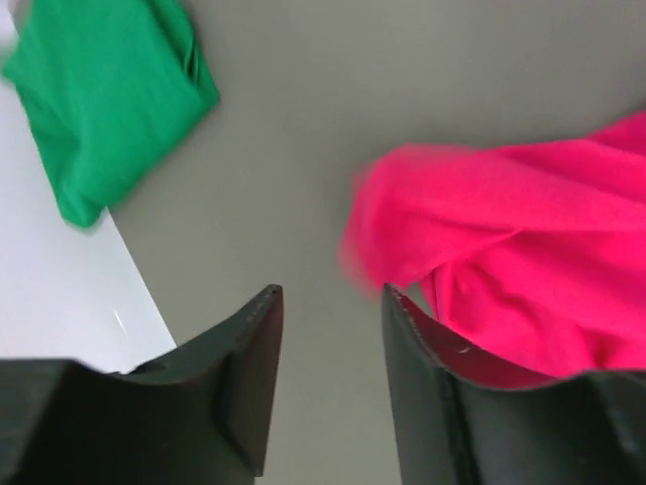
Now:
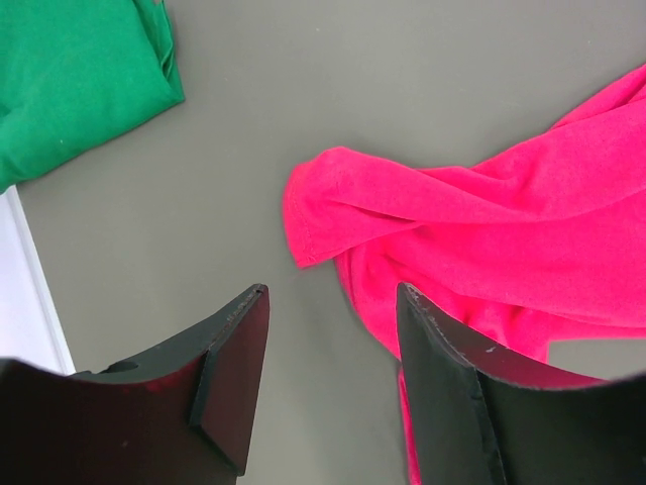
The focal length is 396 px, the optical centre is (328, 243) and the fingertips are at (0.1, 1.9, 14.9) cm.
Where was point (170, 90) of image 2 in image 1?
[199, 99]
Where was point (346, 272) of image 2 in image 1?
[432, 300]
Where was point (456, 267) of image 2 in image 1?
[578, 289]
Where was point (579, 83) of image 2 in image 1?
out of view
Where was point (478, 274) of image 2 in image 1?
[602, 297]
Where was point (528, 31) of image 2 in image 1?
out of view
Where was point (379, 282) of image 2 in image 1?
[472, 310]
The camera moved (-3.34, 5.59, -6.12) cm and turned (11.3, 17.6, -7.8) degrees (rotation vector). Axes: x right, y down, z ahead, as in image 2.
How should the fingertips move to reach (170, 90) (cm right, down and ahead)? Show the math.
Same point in image 1: (199, 99)
Lens distortion: small
Corrected for the turn = (199, 99) rotated by (-11.3, -17.6, 7.8) degrees = (77, 142)
Disparity in x = 77 - 170 = -93 px
Pixels from centre = 77 - 328 = -251 px
Depth = (focal length * move right - pixels from centre * move ahead) / disparity = (396 * (-3.34) - (-251) * (-6.12)) / (-93) = (-1322.64 - 1536.12) / (-93) = -2858.76 / (-93) = 30.7 cm
Right of the camera = (x - centre x) * depth / focal length = (170 - 328) * 30.7 / 396 = -12.2 cm
Down from the camera = (y - centre y) * depth / focal length = (90 - 243) * 30.7 / 396 = -11.9 cm
From the fingertips = (right, down, depth) - fingertips = (-12.2, -11.9, 30.7) - (0.1, 1.9, 14.9) = (-12.3, -13.8, 15.8) cm
Between the fingers? no
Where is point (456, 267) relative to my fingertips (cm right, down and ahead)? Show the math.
Same point in image 1: (578, 289)
Lens distortion: small
Corrected for the turn = (578, 289) rotated by (-11.3, -17.6, 7.8) degrees = (427, 384)
Disparity in y = 384 - 267 = 117 px
Pixels from centre = 384 - 243 = 141 px
Depth = (focal length * move down - pixels from centre * move ahead) / disparity = (396 * 5.59 - 141 * (-6.12)) / 117 = (2213.64 - (-862.92)) / 117 = 3076.56 / 117 = 26.3 cm
Right of the camera = (x - centre x) * depth / focal length = (456 - 328) * 26.3 / 396 = 8.5 cm
Down from the camera = (y - centre y) * depth / focal length = (267 - 243) * 26.3 / 396 = 1.6 cm
From the fingertips = (right, down, depth) - fingertips = (8.5, 1.6, 26.3) - (0.1, 1.9, 14.9) = (8.4, -0.3, 11.4) cm
Between the fingers? no
